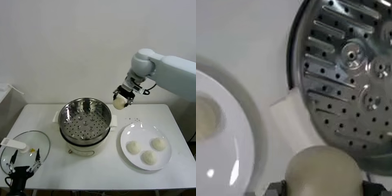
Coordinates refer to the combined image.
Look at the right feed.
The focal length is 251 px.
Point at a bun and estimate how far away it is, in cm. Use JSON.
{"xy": [323, 177], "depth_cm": 21.5}
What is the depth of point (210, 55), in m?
0.46
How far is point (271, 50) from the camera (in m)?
0.48
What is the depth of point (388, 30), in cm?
38.0
